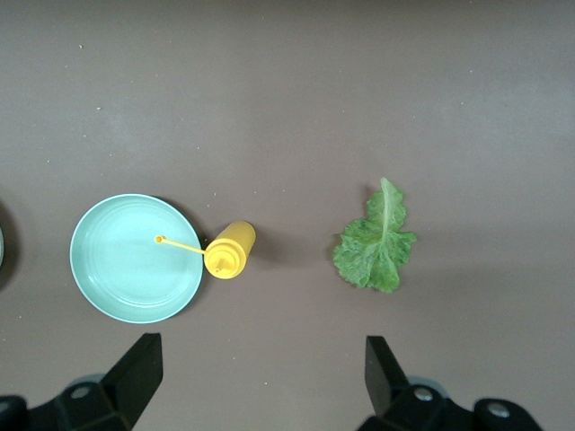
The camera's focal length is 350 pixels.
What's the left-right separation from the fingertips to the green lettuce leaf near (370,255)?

Right: 5.3 in.

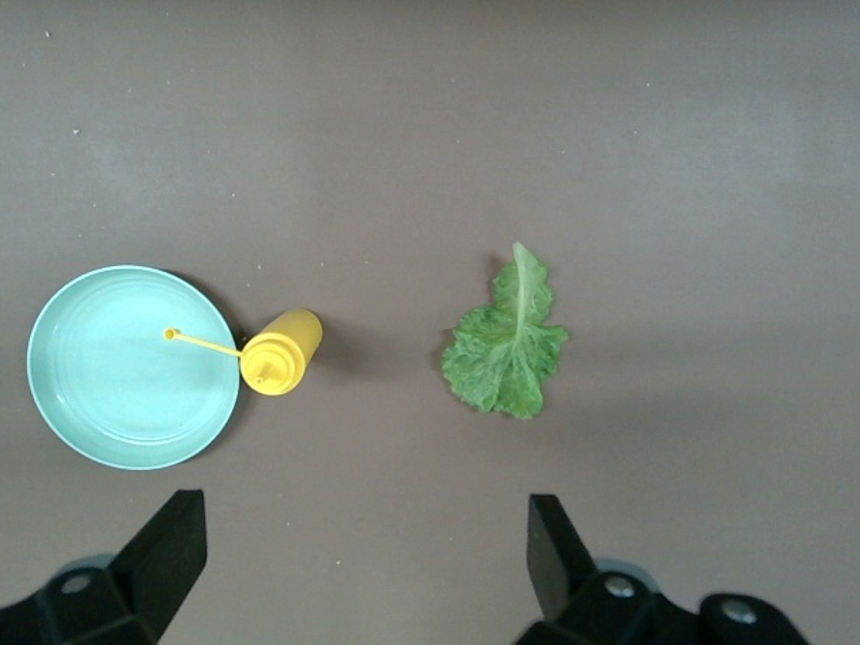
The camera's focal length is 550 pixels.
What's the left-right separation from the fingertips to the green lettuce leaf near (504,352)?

Right: 4.2 in.

